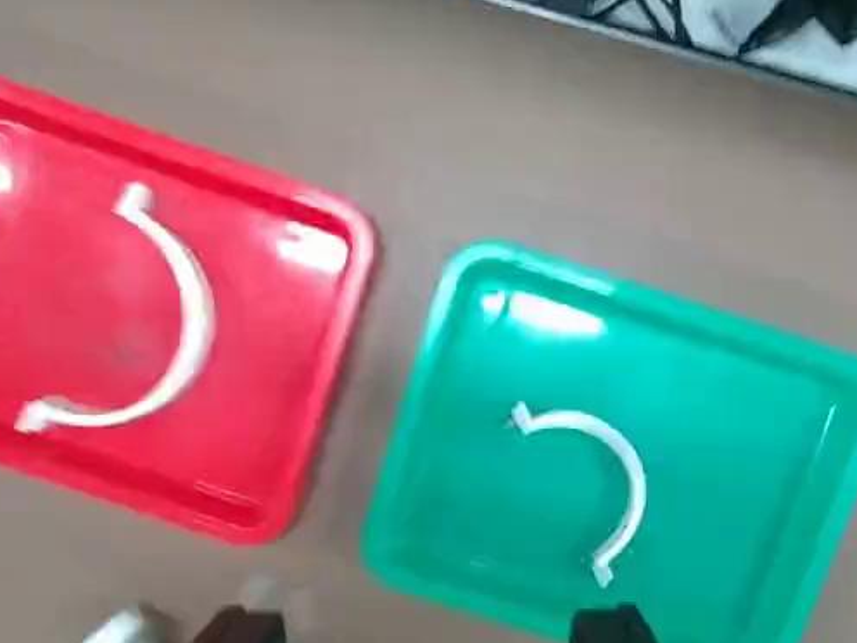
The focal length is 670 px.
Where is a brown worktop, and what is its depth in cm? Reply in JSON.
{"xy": [438, 159], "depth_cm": 48.3}
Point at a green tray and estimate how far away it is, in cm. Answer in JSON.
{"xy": [747, 576], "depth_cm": 51.5}
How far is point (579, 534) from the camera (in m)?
0.513
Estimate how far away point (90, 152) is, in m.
0.486
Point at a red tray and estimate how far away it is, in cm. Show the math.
Position in the image: (272, 472)
Edges: (49, 481), (165, 137)
Apparent size = sqrt((165 - 49)**2 + (481 - 137)**2) = 363 px
True size ~ 26.3 cm
Distance from the camera = focal length * true size / apparent size = 670 * 26.3 / 363 = 48.5 cm
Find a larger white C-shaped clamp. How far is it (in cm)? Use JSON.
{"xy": [197, 317], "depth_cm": 49.6}
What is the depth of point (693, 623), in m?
0.520
